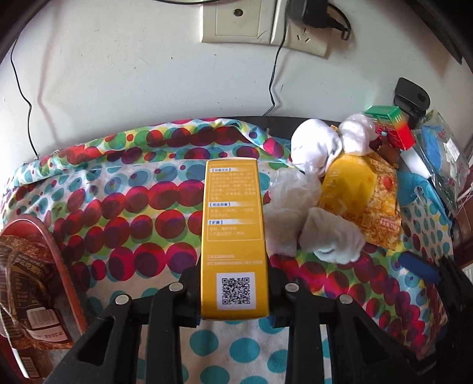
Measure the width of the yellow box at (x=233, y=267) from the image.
Roughly 3.0 cm.
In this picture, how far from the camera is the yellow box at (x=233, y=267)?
7.8 cm, roughly.
